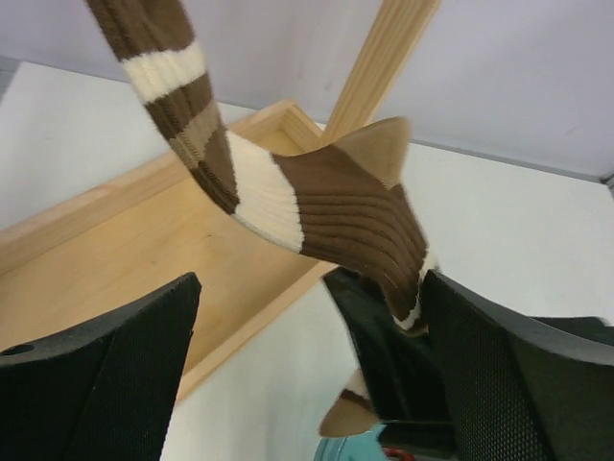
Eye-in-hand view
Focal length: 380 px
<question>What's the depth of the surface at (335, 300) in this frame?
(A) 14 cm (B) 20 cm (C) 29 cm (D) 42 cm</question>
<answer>B</answer>
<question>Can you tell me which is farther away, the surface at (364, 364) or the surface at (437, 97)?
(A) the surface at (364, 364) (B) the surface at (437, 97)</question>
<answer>B</answer>
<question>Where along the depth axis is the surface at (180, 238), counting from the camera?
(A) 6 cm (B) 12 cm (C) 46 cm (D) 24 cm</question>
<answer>C</answer>
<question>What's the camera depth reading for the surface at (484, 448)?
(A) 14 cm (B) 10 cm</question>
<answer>B</answer>
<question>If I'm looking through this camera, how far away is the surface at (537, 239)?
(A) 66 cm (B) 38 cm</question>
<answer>A</answer>
